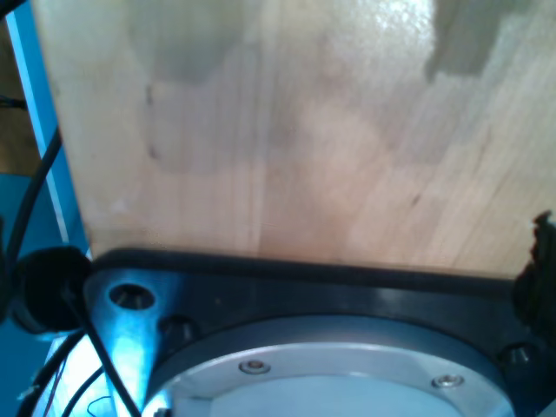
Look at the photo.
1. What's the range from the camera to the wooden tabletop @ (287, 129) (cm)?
That's 11.1 centimetres.
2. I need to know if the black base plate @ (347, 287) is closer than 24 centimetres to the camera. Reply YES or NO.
YES
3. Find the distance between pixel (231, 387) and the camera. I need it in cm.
Close to 15.5 centimetres.
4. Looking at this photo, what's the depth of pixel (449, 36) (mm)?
Approximately 96 millimetres.
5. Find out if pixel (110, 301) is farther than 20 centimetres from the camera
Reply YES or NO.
NO
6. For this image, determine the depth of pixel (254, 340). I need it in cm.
I'd estimate 14.4 centimetres.
